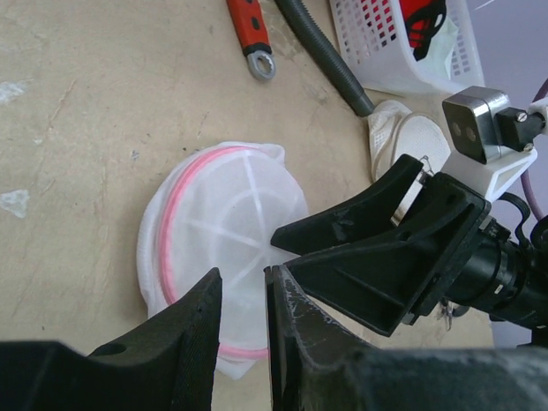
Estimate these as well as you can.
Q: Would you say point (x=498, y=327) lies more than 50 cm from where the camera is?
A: Yes.
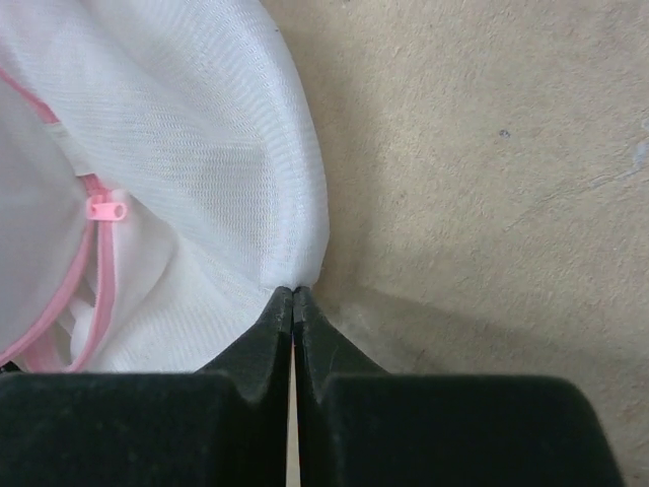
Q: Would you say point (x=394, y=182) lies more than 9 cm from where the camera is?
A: Yes.
